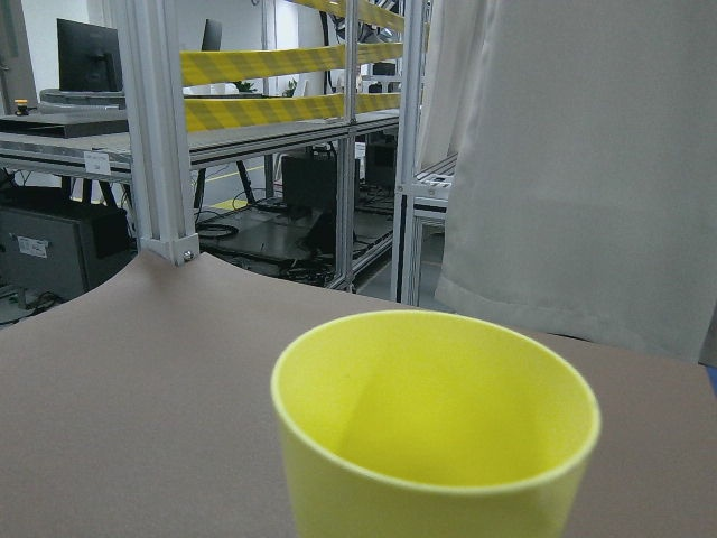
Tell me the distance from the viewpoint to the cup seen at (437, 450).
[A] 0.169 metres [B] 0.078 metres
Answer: [A]
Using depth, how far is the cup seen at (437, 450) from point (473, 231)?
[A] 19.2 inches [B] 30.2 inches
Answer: [B]
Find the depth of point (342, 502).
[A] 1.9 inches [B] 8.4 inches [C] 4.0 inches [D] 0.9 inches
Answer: [C]
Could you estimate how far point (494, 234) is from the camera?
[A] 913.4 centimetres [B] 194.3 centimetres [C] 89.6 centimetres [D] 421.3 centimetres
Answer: [C]
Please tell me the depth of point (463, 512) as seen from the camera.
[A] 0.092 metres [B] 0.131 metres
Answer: [A]
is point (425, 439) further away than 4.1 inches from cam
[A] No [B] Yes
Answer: [B]
